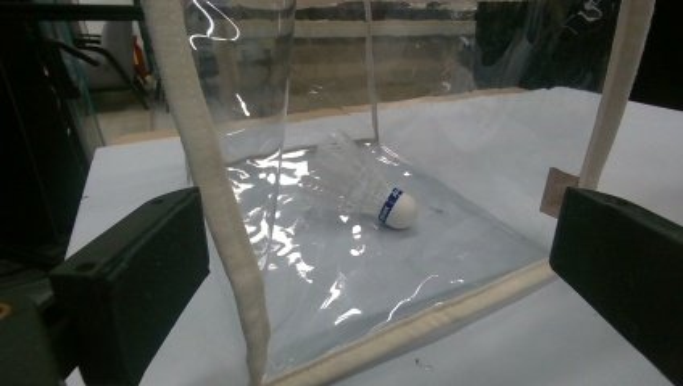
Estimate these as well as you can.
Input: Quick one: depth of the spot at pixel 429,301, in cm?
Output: about 19.6 centimeters
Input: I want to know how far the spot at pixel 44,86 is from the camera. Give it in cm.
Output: about 111.5 centimeters
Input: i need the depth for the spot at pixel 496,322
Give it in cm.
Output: about 17.8 centimeters
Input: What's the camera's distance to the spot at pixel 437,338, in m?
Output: about 0.169 meters
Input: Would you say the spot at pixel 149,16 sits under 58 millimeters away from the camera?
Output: no
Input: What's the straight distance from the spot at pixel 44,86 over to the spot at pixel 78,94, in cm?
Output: about 15.6 centimeters
